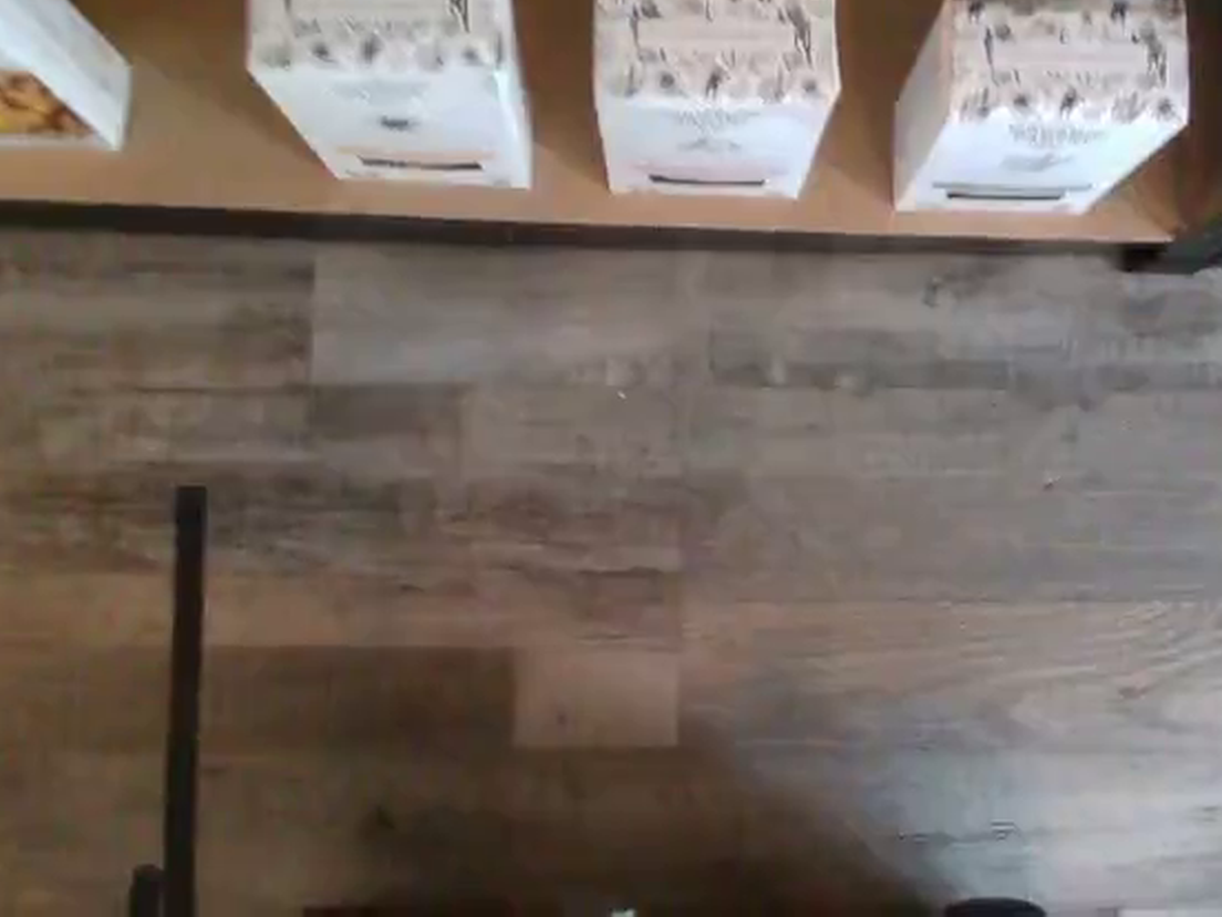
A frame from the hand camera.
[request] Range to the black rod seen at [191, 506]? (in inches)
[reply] 34.2 in
